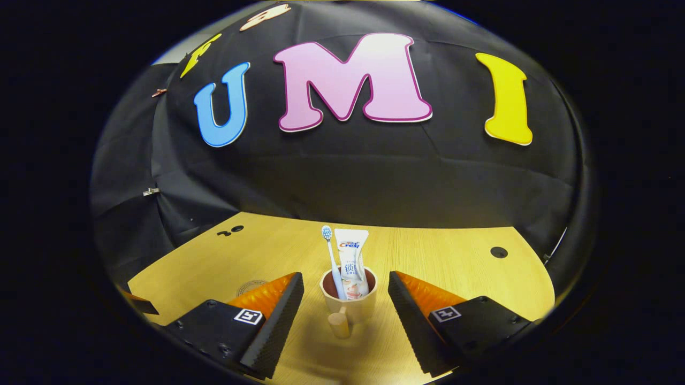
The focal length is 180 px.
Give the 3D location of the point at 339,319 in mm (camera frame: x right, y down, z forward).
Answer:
(-3, 148, 140)

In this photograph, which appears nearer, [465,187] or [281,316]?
[281,316]

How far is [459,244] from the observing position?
33.7 cm

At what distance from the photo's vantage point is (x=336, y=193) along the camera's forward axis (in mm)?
464

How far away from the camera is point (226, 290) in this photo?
0.26m

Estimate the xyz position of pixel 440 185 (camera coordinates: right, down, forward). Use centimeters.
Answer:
(23.9, -3.3, 36.8)

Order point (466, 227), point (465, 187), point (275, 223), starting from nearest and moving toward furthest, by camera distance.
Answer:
point (465, 187) → point (466, 227) → point (275, 223)

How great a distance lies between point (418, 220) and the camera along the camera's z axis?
443mm

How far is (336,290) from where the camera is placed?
212 mm

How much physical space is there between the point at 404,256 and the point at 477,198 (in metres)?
0.26

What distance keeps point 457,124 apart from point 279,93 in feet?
1.39

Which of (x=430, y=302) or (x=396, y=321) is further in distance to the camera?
(x=396, y=321)

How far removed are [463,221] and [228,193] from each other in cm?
85.5

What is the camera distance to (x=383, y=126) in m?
0.33

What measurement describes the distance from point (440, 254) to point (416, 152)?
267 millimetres

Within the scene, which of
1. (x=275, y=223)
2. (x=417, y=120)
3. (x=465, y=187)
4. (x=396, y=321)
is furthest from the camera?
(x=275, y=223)

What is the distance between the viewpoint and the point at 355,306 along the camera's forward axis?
167 mm

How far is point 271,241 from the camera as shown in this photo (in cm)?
46.7

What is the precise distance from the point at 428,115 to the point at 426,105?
0.03 metres

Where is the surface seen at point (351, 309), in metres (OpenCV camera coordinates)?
(0.011, 0.155, 0.169)

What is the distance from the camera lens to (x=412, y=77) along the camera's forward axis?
250 millimetres

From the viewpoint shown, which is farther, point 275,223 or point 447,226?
point 275,223

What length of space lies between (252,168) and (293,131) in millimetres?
216
